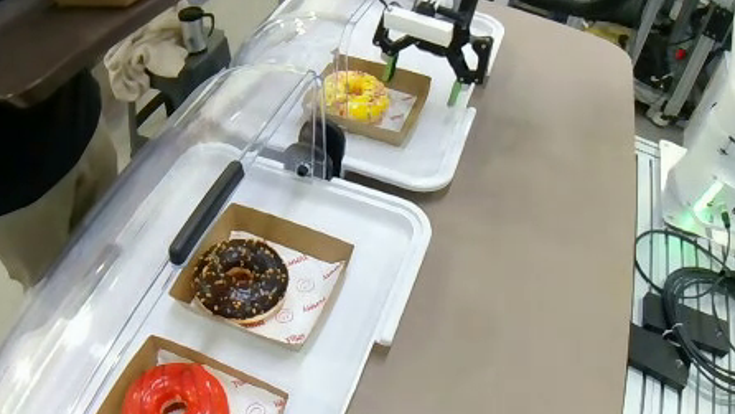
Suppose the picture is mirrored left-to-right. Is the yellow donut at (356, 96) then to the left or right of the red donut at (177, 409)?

Left.

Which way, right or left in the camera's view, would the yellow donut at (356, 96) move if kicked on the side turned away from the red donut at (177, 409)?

Left.

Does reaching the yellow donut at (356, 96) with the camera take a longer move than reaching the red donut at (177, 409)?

Yes.

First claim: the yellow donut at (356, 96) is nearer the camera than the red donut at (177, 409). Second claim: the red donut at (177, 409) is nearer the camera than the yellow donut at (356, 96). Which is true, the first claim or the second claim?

The second claim.

